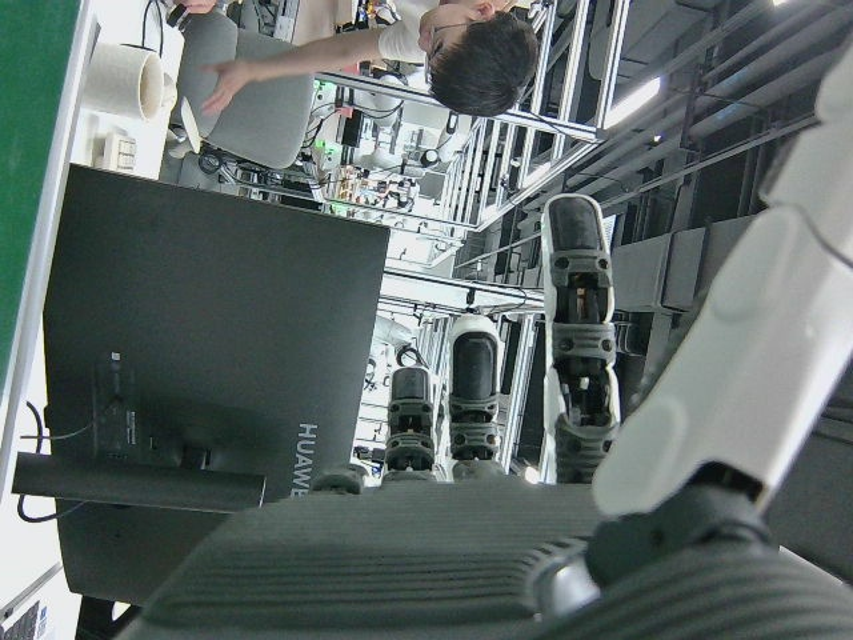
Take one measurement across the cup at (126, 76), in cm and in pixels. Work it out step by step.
Real span ≈ 8.5 cm
Opposite edges: (119, 115), (133, 47)
Apparent span = √((133 − 119)² + (115 − 47)²) = 69 px
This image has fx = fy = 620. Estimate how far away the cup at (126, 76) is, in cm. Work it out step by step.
Distance = focal length × real span / apparent span = 620 × 8.5 / 69 = 76.4 cm
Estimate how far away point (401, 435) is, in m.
0.204
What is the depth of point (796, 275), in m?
0.072
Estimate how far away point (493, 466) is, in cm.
21.6
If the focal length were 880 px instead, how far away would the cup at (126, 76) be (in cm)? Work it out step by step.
Distance = focal length × real span / apparent span = 880 × 8.5 / 69 = 108.4 cm
